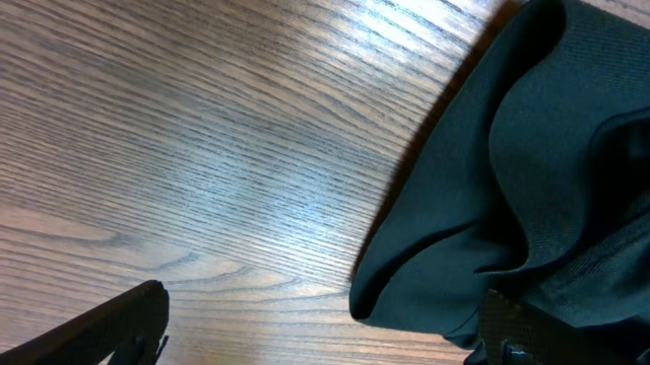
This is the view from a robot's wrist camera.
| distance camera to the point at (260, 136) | 15 cm |
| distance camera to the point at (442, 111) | 15 cm |
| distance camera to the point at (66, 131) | 14 cm |
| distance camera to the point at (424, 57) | 13 cm |
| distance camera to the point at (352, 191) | 17 cm |
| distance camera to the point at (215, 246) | 18 cm |
